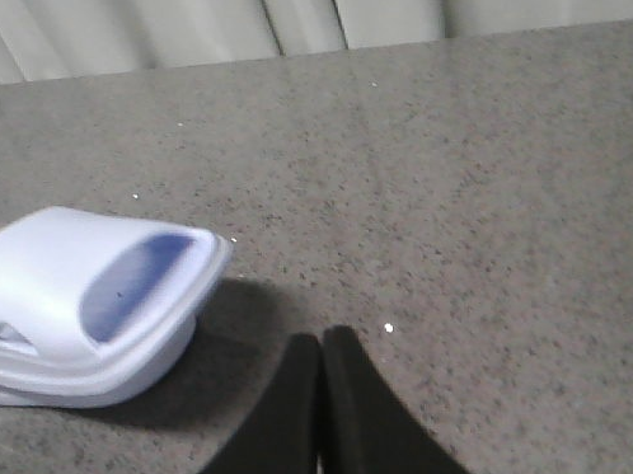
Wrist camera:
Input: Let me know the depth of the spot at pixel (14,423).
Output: about 34.7 cm
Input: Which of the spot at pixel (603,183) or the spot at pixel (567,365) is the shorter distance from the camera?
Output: the spot at pixel (567,365)
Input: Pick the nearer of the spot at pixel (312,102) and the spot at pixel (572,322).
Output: the spot at pixel (572,322)
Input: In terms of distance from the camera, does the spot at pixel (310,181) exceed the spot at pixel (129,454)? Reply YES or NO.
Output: YES
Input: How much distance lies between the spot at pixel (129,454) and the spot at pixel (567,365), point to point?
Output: about 20.9 cm
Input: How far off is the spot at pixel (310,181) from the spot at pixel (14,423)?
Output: about 23.2 cm
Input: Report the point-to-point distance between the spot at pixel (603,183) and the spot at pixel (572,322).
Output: about 10.2 cm
